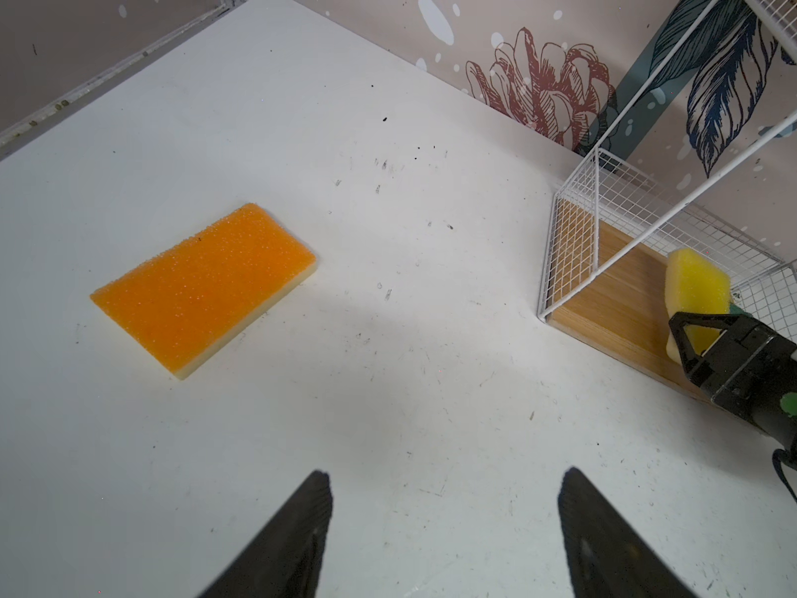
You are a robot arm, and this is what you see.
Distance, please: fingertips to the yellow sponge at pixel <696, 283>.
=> 38.0 cm, roughly.
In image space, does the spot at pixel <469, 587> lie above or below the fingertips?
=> In the picture, the spot at pixel <469, 587> is below the fingertips.
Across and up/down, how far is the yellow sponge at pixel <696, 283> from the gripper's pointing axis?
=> The alignment correction needed for the yellow sponge at pixel <696, 283> in the end effector's frame is 27.2 cm right and 6.4 cm down.
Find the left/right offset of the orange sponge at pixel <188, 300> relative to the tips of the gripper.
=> For the orange sponge at pixel <188, 300>: 16.3 cm left.
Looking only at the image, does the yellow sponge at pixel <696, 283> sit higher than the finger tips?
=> Yes.
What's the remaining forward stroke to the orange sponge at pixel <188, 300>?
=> Around 13.3 cm forward.
